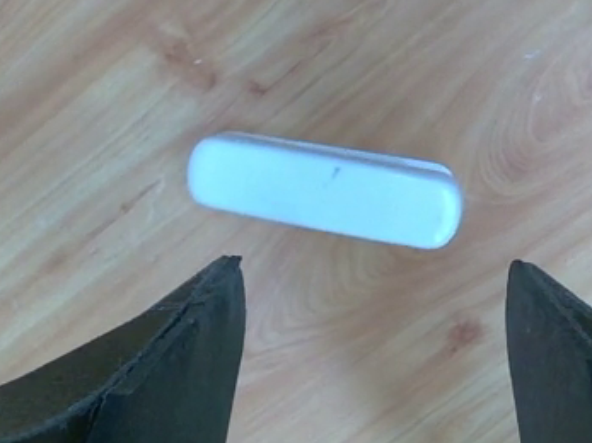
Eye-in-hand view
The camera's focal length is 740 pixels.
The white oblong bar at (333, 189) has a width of 31 mm.
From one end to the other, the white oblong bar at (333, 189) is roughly 103 mm.
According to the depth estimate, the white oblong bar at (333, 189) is 272 mm from the camera.
